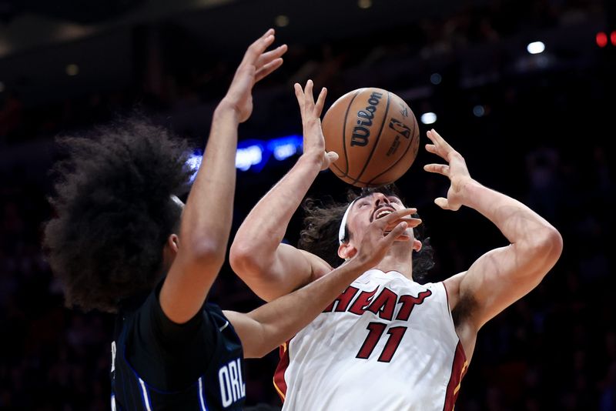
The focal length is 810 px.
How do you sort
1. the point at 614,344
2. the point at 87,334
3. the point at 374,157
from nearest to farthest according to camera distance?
1. the point at 374,157
2. the point at 614,344
3. the point at 87,334

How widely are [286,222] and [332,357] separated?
0.64 m

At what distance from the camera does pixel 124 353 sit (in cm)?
220

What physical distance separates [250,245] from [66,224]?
0.94m

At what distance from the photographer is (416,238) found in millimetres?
4125

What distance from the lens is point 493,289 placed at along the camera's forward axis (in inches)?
136

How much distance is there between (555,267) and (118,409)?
7.41 m

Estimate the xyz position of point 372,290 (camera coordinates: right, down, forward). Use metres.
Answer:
(0.28, 0.38, 3.57)

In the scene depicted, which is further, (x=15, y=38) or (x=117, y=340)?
(x=15, y=38)

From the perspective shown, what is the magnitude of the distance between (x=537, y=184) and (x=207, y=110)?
5798 mm

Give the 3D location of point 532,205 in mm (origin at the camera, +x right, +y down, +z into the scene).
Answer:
(2643, 5, 9508)

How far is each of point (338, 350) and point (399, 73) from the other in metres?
9.24

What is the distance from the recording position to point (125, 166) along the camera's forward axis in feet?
7.43

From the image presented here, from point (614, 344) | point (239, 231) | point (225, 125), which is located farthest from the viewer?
point (614, 344)

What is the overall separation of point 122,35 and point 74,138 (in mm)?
13135

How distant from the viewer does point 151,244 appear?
2217mm

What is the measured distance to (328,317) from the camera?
3.47m

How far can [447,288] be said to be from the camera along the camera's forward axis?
3609mm

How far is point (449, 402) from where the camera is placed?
131 inches

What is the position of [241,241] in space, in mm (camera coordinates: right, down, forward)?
(-258, 139, 3133)

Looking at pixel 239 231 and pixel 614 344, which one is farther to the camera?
pixel 614 344

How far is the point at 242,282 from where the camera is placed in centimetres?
1087

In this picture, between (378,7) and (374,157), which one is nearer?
(374,157)
